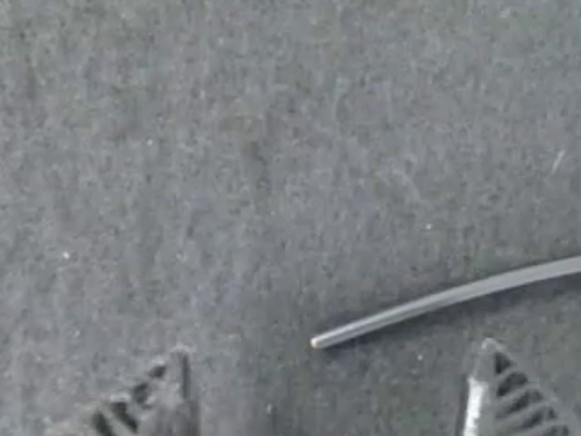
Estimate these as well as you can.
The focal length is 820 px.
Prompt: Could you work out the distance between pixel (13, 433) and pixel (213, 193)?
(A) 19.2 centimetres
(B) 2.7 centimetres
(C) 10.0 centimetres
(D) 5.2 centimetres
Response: (D)

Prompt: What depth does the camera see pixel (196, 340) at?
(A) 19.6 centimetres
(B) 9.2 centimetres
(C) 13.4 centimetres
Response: (C)

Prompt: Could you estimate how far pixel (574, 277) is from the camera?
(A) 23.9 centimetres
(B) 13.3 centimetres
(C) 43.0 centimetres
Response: (B)

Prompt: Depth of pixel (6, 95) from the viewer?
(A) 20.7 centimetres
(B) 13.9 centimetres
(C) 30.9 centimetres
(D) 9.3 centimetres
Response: (B)

